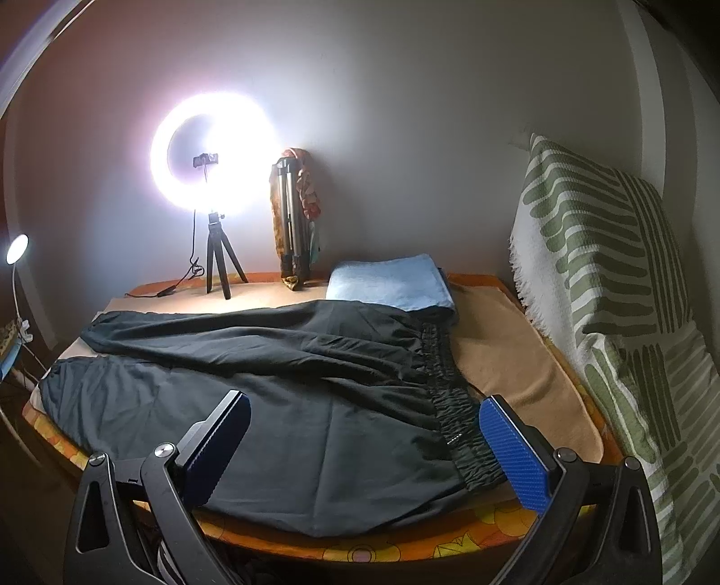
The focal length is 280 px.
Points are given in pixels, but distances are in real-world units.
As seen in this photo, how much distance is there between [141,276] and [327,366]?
803mm

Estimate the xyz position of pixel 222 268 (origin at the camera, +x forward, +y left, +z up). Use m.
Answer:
(0.620, 0.340, 0.092)

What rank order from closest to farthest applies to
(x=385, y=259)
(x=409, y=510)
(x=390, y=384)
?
(x=409, y=510), (x=390, y=384), (x=385, y=259)

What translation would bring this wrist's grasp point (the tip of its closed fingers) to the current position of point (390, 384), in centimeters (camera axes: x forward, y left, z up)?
(23.5, -3.9, -6.9)

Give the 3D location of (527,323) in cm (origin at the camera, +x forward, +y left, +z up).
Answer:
(51.7, -35.5, -3.6)

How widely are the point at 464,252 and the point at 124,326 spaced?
91.5cm

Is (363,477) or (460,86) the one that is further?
(460,86)

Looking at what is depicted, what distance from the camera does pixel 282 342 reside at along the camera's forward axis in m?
0.429

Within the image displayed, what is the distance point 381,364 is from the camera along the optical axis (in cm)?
38.4

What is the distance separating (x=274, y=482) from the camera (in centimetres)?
25.0

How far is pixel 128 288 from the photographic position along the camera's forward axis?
746 mm

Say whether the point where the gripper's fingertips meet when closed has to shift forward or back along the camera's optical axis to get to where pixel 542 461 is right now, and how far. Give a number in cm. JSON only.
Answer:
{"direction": "back", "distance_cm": 6.6}

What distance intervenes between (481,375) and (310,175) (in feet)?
1.888

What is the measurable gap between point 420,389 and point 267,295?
1.462 ft

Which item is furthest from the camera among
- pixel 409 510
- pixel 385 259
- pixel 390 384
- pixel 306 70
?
pixel 385 259

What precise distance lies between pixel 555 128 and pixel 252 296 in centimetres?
96.4

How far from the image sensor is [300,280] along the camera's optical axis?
66.5 centimetres

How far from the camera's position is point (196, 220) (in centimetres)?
64.4

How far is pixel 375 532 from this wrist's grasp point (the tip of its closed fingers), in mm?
205

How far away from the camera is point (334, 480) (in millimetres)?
255

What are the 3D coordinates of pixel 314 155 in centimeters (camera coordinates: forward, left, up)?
(59.6, 11.3, 36.5)

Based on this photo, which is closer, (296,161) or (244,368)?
(244,368)

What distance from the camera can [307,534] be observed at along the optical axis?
202 mm

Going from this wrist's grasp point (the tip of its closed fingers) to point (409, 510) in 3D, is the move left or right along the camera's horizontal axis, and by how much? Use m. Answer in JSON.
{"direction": "right", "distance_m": 0.048}

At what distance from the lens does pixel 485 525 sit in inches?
8.18

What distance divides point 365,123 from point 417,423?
0.628 metres

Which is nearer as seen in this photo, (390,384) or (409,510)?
(409,510)
